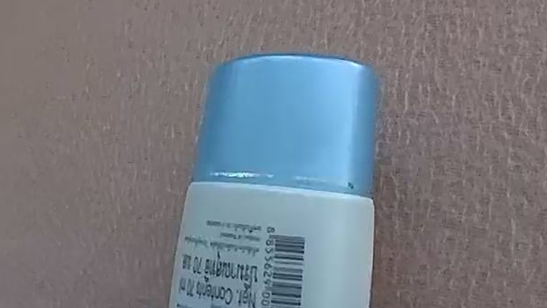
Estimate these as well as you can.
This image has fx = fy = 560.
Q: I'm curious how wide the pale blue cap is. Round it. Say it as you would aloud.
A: four centimetres
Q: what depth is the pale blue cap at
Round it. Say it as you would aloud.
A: eleven centimetres
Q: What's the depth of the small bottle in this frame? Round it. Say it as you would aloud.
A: eleven centimetres
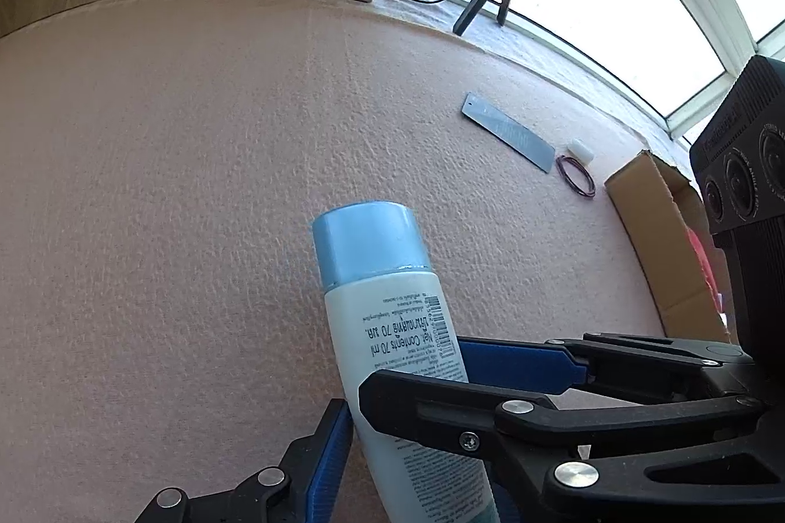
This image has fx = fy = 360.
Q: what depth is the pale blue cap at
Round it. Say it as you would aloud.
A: twelve centimetres
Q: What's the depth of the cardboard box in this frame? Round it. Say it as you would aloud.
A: twenty-seven centimetres
